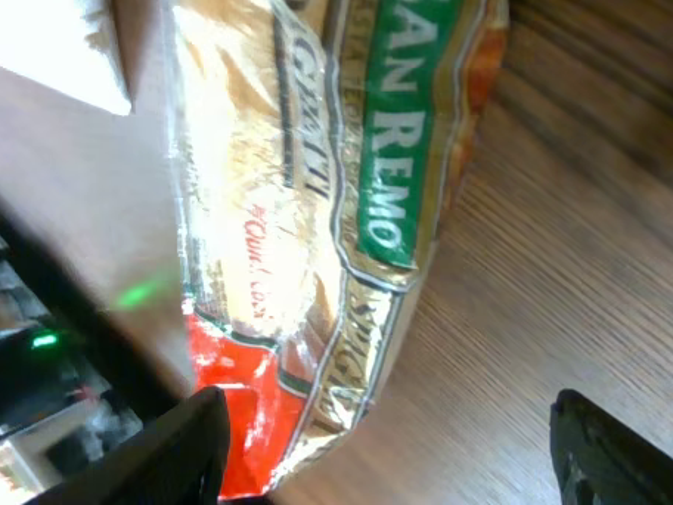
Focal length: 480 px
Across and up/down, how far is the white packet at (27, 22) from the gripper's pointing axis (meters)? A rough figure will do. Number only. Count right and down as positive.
(-0.14, -0.07)

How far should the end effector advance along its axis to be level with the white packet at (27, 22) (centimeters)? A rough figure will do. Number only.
13

